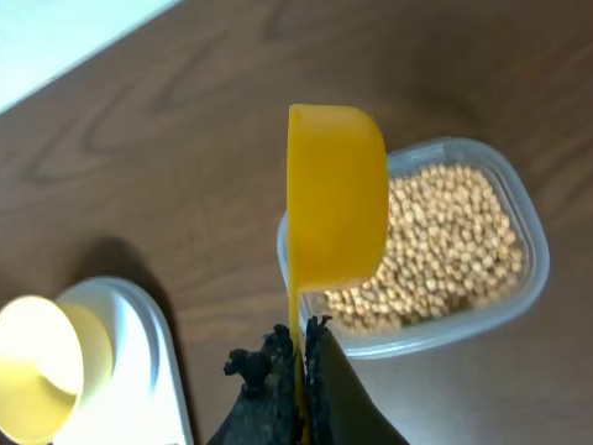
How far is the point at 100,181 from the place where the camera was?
43.4 cm

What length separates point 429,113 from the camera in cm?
33.0

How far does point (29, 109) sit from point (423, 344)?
520 mm

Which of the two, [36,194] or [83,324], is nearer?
[83,324]

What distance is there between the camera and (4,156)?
49.1 cm

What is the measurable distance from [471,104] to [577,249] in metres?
0.133

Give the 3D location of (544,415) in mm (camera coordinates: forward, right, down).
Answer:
(282, 173, 135)

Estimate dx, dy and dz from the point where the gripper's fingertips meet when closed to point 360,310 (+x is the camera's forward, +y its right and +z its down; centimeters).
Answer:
(18.3, 4.6, 2.6)

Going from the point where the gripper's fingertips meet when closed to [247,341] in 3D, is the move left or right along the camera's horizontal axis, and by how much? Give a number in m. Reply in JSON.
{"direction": "left", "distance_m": 0.042}

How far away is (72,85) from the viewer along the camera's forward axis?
18.36 inches

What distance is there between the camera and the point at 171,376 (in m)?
0.355

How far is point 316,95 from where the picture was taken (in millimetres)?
364

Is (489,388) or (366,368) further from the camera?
(366,368)

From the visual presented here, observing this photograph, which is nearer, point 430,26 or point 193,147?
point 430,26

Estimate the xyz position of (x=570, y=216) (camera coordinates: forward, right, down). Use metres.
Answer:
(0.290, 0.197, -0.004)

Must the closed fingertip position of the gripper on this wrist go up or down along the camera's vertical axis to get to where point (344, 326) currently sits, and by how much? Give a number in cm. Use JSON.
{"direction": "down", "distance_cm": 3.8}

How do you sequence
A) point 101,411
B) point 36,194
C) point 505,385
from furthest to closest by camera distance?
point 36,194, point 101,411, point 505,385

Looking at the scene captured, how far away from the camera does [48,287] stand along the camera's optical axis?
0.441 metres

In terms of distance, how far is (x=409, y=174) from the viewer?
274 millimetres

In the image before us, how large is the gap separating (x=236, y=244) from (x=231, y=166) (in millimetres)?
75

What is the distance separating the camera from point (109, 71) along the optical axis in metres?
0.449

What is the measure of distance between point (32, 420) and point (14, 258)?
207mm

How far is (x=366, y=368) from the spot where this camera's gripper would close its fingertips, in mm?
251

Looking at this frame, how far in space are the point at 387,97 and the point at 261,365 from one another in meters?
0.308

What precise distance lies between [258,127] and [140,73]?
164mm

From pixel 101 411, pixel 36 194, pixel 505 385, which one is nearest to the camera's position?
pixel 505 385

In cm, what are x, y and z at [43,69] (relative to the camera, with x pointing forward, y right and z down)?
(46.5, -30.0, -18.1)
